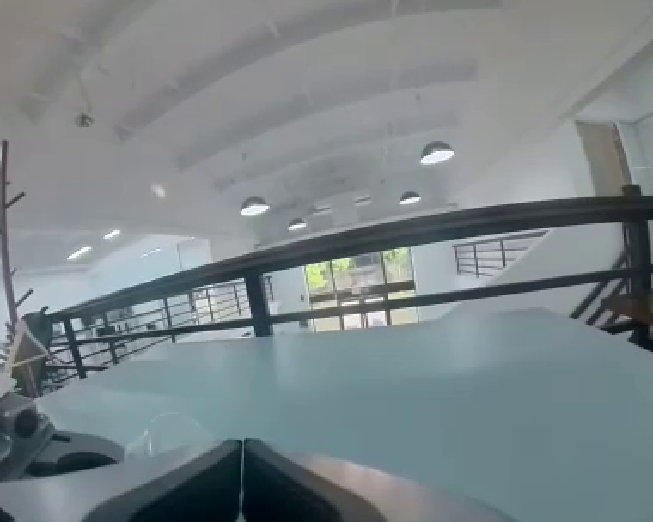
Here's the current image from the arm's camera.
What's the depth of the spot at pixel (439,136) in this frame in feet? A rough figure will do. 16
Please determine how far apart the spot at pixel (303,167) and the spot at pixel (126,421) are. Give it in feet. A rough figure will do. 18
Estimate depth: the spot at pixel (457,172). Give it in feet. A rough figure will do. 18
Determine the distance from the spot at pixel (439,136) to the spot at pixel (457,172). Give it in feet. A rough figure will do. 3
